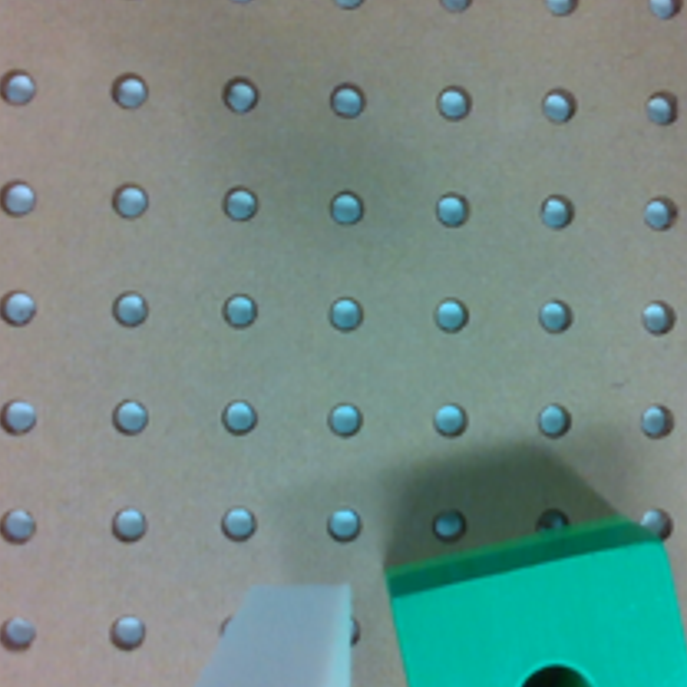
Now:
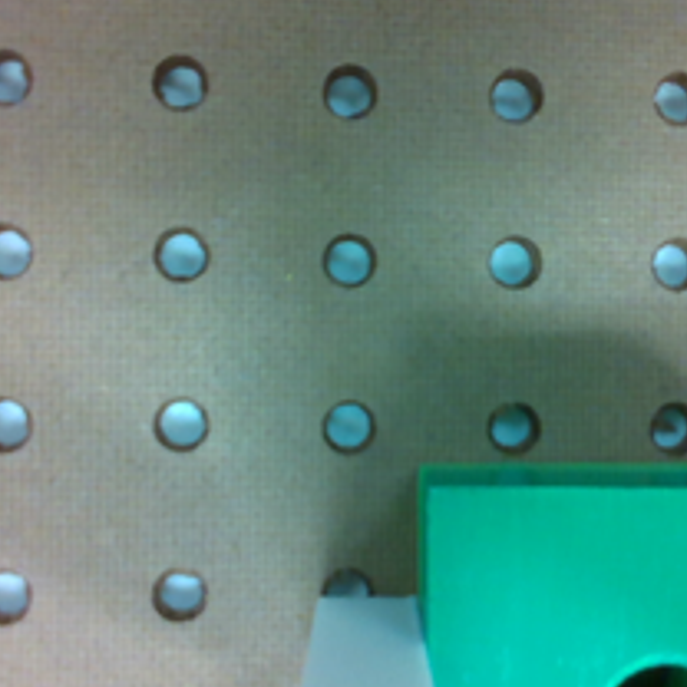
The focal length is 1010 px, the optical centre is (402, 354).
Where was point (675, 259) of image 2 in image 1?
[555, 414]
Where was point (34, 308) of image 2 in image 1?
[148, 453]
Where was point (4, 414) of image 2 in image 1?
[129, 518]
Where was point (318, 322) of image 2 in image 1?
[325, 459]
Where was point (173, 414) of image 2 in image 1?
[233, 516]
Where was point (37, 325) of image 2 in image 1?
[150, 463]
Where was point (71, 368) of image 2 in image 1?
[170, 489]
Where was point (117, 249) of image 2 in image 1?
[199, 415]
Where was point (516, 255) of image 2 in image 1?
[453, 413]
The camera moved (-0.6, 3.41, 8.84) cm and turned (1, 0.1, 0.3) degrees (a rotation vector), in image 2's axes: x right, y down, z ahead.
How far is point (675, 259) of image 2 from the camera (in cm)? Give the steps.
In image 1: (555, 414)
Lens distortion: small
With the camera's turn undone = (555, 414) rotated by (-1, -0.1, -0.3) degrees = (554, 431)
Shift in y = 431 − 259 = 172 px
Pixels from centre = 431 − 354 = 77 px
Depth = (focal length × move down − pixels from centre × move ahead) / shift = (1010 × 3.41 − 77 × 8.84) / 172 = (3444.1 − 680.68) / 172 = 2763.42 / 172 = 16.1 cm
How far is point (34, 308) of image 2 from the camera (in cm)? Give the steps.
In image 1: (148, 453)
Lens distortion: small
With the camera's turn undone = (148, 453) rotated by (-1, -0.1, -0.3) degrees = (146, 472)
Shift in y = 472 − 308 = 164 px
Pixels from centre = 472 − 354 = 118 px
Depth = (focal length × move down − pixels from centre × move ahead) / shift = (1010 × 3.41 − 118 × 8.84) / 164 = (3444.1 − 1043.12) / 164 = 2400.98 / 164 = 14.6 cm
